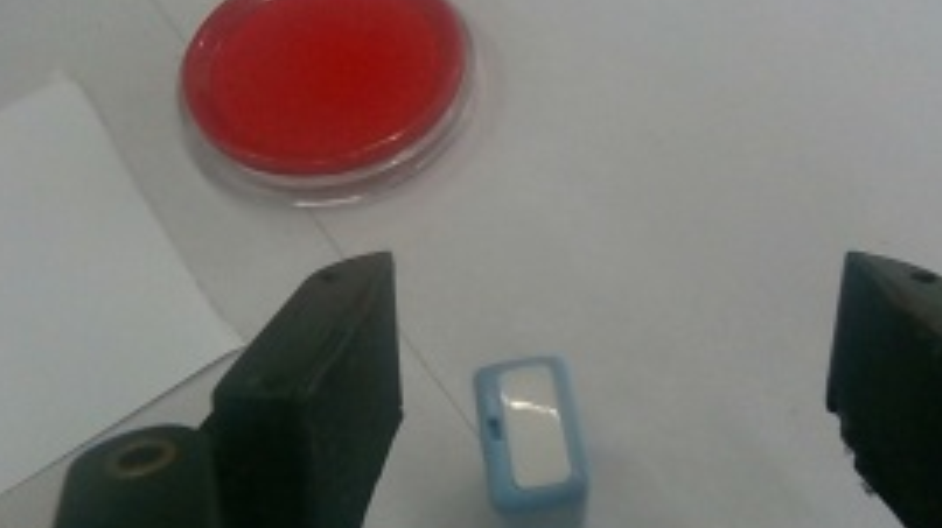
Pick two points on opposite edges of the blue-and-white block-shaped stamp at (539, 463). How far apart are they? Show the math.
Actual size ≈ 1.3 cm
Endpoints: (488, 471), (582, 458)
Apparent size = sqrt((582 - 488)^2 + (471 - 458)^2) = 95 px
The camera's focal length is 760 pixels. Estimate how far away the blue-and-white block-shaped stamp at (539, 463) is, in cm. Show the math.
Depth = focal length * actual size / apparent size = 760 * 1.3 / 95 = 10.4 cm
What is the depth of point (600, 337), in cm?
18.1
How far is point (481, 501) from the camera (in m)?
0.16
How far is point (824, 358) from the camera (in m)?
0.18
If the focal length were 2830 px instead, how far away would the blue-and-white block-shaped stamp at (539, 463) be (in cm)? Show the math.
Depth = focal length * actual size / apparent size = 2830 * 1.3 / 95 = 38.7 cm
